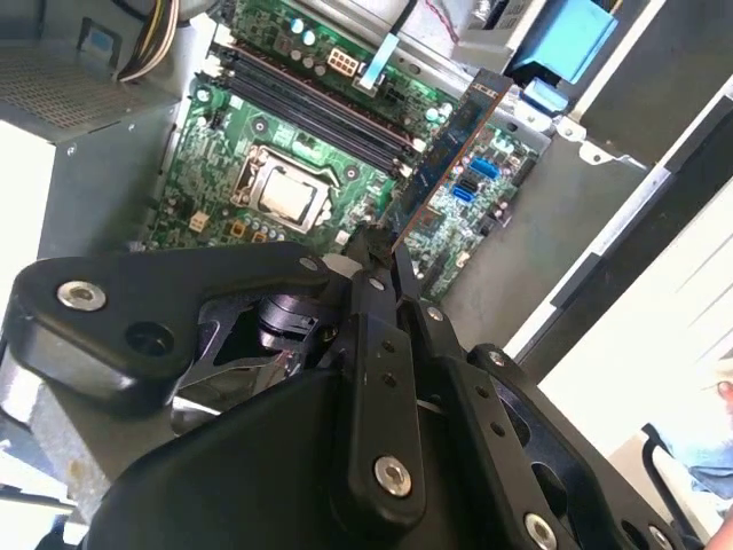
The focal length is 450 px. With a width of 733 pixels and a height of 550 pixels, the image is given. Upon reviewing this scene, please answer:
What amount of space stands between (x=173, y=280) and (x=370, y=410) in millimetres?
42

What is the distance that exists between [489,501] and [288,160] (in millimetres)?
307

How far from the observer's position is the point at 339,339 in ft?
0.326

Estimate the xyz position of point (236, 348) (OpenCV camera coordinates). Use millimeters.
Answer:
(-28, 16, 100)

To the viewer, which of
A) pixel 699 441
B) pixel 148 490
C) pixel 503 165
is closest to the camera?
pixel 148 490

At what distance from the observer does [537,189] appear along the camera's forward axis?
32.7 cm

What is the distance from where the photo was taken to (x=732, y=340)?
1.459 feet

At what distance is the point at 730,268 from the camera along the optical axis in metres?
0.405

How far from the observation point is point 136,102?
286 millimetres

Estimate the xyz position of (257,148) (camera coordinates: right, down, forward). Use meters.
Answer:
(-0.080, -0.093, 0.335)

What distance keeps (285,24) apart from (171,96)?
98 millimetres

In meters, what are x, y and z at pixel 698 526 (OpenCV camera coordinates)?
(0.649, 0.492, 0.877)

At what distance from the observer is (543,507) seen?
0.224 ft

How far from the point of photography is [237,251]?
0.326 feet

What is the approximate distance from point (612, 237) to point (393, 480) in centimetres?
18.6

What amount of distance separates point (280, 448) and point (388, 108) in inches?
11.61

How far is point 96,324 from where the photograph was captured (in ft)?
0.215

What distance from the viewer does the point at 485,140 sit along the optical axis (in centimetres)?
33.1

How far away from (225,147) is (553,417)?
0.307 metres

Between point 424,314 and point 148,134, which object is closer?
point 424,314

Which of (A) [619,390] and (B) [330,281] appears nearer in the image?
(B) [330,281]

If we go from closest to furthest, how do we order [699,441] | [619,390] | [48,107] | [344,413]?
1. [344,413]
2. [48,107]
3. [619,390]
4. [699,441]

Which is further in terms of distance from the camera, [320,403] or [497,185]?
[497,185]
